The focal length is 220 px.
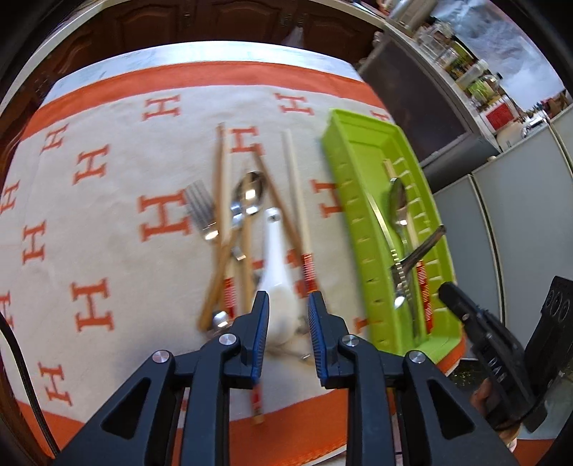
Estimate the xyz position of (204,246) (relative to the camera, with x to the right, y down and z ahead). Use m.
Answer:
(-0.069, 0.002, 0.179)

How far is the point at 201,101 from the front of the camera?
0.718 ft

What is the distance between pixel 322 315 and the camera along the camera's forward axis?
3.79 inches

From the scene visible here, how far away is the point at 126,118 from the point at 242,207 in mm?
196

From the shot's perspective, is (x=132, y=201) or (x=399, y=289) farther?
(x=399, y=289)

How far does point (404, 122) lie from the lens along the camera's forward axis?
612 millimetres

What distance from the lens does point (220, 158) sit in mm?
202

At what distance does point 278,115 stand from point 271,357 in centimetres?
27.0

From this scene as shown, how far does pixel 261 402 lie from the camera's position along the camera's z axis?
15.6cm

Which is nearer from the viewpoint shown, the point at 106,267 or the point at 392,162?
the point at 106,267

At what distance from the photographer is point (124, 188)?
16.7cm

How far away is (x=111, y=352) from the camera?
0.13 m

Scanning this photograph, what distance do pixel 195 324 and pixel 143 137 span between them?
0.20 metres

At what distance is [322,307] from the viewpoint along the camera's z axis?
0.10m

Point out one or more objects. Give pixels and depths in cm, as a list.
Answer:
- green tray [344, 150]: 20.9 cm
- fork [201, 211]: 18.6 cm
- steel spoon [249, 193]: 19.4 cm
- white ceramic spoon [278, 272]: 17.7 cm

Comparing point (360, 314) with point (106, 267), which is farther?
point (360, 314)

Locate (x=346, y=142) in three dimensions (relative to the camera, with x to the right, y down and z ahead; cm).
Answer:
(6.2, -10.2, 20.0)

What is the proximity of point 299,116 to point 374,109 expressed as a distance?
0.582 feet
